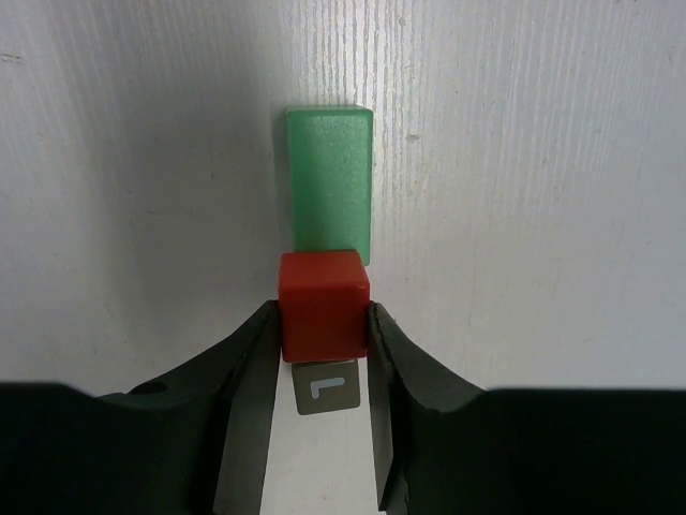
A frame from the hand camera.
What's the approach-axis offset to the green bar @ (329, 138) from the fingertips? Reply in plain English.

About 44 mm along the axis.

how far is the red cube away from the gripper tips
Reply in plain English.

17 mm away.

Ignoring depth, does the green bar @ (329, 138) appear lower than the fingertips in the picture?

No.

